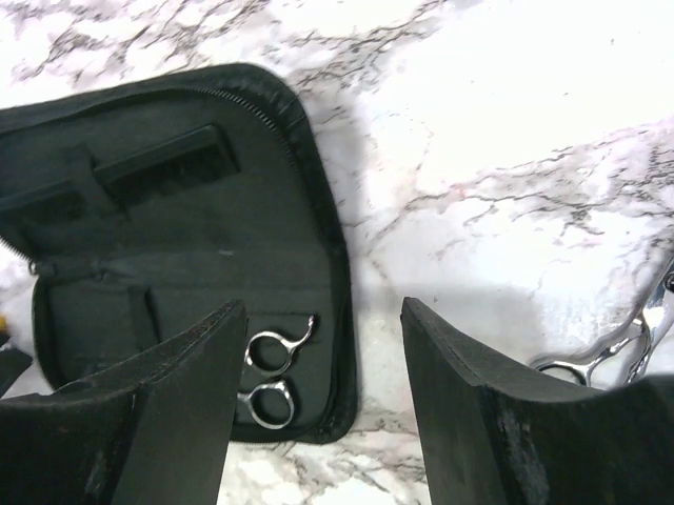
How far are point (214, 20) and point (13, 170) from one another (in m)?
0.137

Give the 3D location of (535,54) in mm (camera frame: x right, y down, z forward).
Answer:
(80, -82, 167)

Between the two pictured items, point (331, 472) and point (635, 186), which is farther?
point (331, 472)

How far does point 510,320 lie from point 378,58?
133mm

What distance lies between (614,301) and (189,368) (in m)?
0.167

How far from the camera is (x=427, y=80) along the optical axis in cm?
18.2

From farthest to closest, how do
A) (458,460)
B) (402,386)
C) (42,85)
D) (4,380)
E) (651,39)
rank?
1. (42,85)
2. (4,380)
3. (402,386)
4. (651,39)
5. (458,460)

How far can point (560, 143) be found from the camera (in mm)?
169

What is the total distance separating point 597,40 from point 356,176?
111 mm

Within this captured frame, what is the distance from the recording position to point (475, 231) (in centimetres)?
18.4

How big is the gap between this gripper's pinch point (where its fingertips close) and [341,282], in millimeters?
56

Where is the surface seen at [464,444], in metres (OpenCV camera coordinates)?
(0.022, 0.034, 0.073)

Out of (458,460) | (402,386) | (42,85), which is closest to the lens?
(458,460)

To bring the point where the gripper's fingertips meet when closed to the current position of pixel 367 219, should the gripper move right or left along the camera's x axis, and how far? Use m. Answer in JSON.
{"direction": "right", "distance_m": 0.019}

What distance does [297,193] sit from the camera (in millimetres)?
194

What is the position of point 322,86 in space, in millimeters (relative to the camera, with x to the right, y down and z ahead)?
(-8, -81, 198)

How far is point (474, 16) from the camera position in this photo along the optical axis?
17.3 centimetres

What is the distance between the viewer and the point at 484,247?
0.183 metres

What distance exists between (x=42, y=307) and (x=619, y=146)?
0.323 metres

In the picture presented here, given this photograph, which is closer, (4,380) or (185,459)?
(185,459)

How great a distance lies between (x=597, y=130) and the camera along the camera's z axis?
164 mm

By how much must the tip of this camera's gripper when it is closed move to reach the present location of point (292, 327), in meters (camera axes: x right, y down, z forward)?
(-0.018, 0.018, 0.064)

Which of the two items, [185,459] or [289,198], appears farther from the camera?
[289,198]

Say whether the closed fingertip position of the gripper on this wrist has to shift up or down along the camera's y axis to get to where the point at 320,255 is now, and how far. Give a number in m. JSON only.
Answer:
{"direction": "up", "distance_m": 0.019}

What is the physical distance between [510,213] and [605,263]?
4.3 centimetres

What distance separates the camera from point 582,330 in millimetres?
175

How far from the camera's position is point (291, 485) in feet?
0.766
